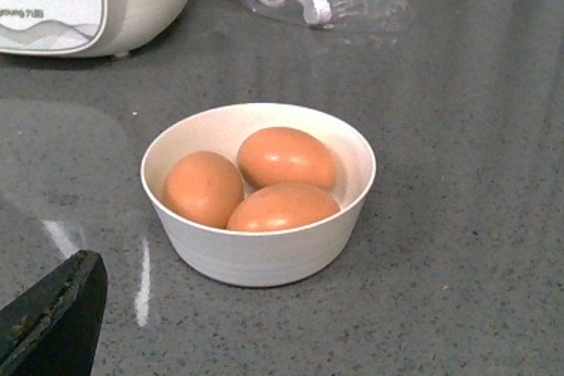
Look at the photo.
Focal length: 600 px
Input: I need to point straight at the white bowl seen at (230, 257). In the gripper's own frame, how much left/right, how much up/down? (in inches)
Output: left 1.3 in, down 4.5 in
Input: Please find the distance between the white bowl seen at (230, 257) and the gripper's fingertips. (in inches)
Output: 6.9 in
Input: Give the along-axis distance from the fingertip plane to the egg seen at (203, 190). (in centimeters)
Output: 16.4 cm
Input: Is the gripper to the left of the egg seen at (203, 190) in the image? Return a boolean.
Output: false
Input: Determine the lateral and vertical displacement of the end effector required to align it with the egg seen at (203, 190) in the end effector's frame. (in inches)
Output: left 1.9 in, down 4.0 in
